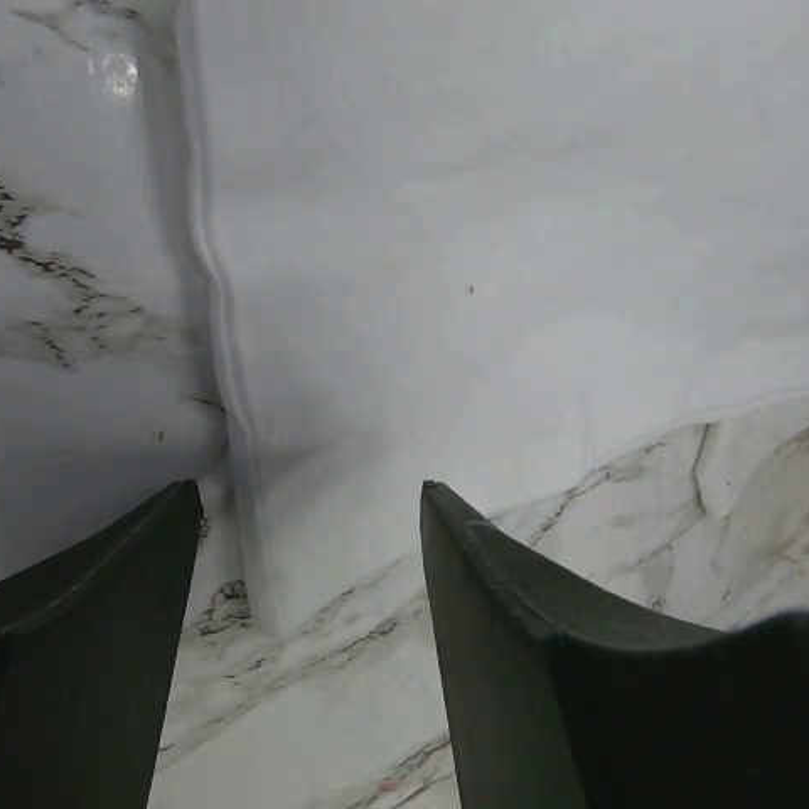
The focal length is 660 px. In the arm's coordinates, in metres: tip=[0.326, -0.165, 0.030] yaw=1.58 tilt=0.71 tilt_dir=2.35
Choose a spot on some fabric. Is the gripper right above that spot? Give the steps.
Fabric: pixel (514, 240)
Spot straight below the gripper: (272, 467)
Error right in the picture ≈ 0.070 m
Error up in the picture ≈ 0.049 m
Picture right, in the arm's axes = (cos(yaw), sin(yaw)) = (cos(1.58), sin(1.58)) = (-0.009, 1.000)
Picture up, in the arm's axes = (-sin(yaw), cos(yaw)) = (-1.000, -0.009)
Move = error right × picture right + error up × picture up = 0.070 × (-0.009, 1.000) + 0.049 × (-1.000, -0.009) = (-0.050, 0.070) m
Target = tip + move = (0.326, -0.165) + (-0.050, 0.070) = (0.276, -0.095) m
Length of the move = √((-0.050)² + 0.070²) = 0.086 m
Lined up (within 0.02 m)? 0.086 ≥ 0.02, so no
